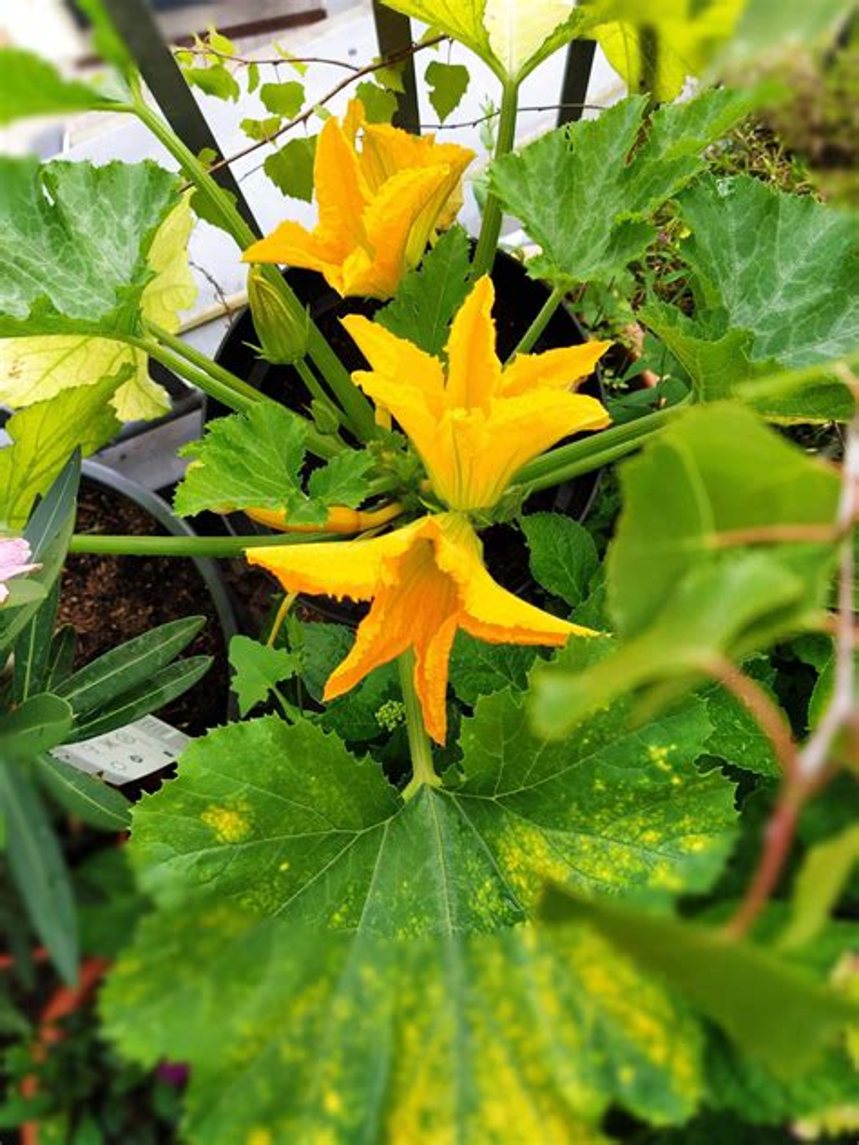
est. length of the open yellow flower located at x=414, y=600 = 17.0 centimetres
the black plastic pot located at x=508, y=332 est. width = 28.4 centimetres
the black plastic pot located at x=508, y=332 / the open yellow flower located at x=414, y=600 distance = 36.4 centimetres
depth to the large green leaf located at x=443, y=830 = 73.5 centimetres
the plant stem located at x=270, y=272 range from camera = 85.1 centimetres
estimated depth of the open yellow flower located at x=414, y=600 = 71.8 centimetres
